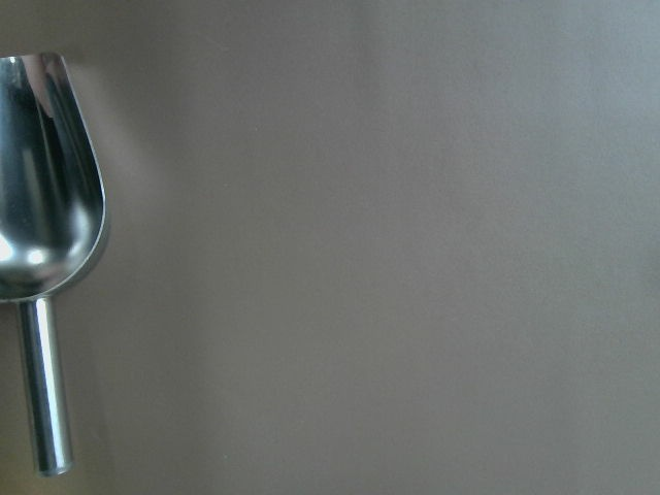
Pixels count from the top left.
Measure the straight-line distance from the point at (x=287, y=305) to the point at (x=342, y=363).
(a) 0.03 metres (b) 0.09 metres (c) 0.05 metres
c
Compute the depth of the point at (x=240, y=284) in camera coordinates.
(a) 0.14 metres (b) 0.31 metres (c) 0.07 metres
b
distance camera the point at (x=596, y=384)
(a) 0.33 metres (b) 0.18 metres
a
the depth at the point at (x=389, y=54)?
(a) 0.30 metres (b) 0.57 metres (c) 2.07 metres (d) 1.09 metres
a
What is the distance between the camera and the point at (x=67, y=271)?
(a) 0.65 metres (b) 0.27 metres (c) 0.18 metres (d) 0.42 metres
b
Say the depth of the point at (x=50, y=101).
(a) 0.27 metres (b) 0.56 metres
a
